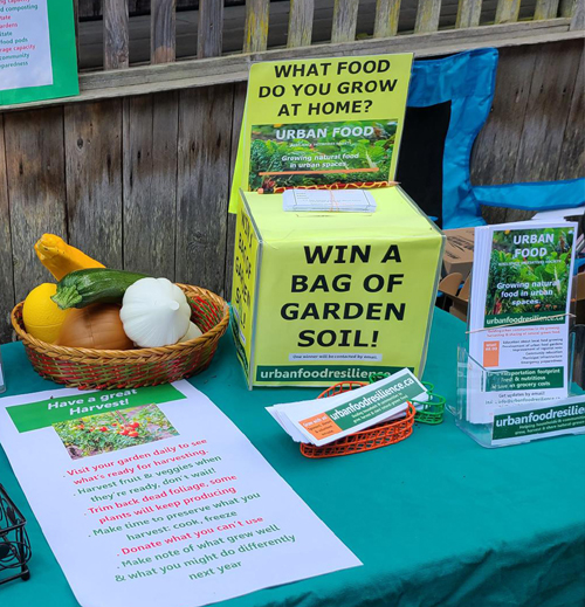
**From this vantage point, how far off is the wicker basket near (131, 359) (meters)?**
1.326 meters

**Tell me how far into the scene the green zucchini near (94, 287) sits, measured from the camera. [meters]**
1.334 meters

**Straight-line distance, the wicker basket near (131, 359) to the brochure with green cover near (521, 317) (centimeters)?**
44.7 centimeters

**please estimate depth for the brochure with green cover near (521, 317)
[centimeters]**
131.0 centimeters

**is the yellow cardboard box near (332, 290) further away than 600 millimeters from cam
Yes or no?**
yes

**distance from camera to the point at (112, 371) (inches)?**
52.8 inches

